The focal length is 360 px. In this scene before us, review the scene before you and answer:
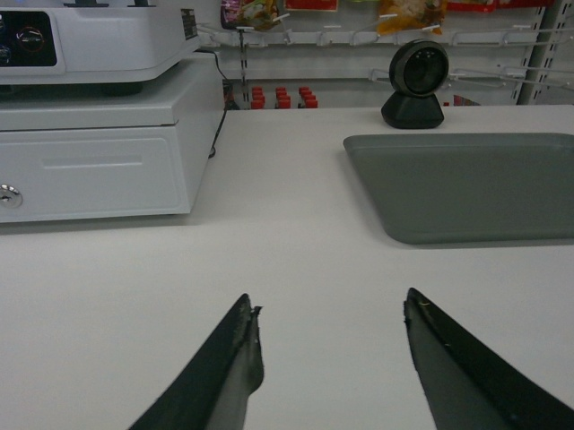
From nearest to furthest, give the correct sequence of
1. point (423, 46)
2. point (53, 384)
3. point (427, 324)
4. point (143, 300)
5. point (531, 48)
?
point (427, 324)
point (53, 384)
point (143, 300)
point (423, 46)
point (531, 48)

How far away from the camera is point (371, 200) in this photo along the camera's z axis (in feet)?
1.25

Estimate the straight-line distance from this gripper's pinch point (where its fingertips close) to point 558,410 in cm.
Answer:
5.5

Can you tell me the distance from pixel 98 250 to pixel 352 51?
1.06 metres

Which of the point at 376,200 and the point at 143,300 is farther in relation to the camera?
the point at 376,200

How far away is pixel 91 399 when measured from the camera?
0.19 metres

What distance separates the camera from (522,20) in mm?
1106

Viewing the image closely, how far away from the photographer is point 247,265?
0.29 metres

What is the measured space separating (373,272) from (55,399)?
21.7 cm

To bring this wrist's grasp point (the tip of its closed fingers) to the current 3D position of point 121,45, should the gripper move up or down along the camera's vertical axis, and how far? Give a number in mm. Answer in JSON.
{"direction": "up", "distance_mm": 155}

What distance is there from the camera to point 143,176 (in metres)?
0.31

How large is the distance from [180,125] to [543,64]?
1347mm

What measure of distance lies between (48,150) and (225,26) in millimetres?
936

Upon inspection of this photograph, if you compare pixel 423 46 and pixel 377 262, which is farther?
pixel 423 46

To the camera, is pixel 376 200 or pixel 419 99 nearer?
pixel 376 200

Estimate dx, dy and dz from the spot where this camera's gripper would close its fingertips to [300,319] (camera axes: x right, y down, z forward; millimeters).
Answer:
(-3, 42, 138)

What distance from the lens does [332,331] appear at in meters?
0.23

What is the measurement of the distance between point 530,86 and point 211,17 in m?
1.07

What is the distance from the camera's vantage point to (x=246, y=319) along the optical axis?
86 millimetres

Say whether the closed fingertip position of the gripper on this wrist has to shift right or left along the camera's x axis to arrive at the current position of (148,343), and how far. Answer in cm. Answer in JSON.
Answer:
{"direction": "left", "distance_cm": 9.7}

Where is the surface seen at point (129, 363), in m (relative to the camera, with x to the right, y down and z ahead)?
(-0.094, 0.083, 0.210)

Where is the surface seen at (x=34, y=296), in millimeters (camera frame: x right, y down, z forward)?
(-185, 54, 260)

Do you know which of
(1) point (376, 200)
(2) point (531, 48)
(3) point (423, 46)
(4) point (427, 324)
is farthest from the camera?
(2) point (531, 48)

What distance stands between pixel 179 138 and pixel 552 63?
4.487ft

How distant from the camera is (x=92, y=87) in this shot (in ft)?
1.08

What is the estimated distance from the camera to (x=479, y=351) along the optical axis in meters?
0.07

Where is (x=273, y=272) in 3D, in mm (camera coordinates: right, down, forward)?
(-14, 40, 283)
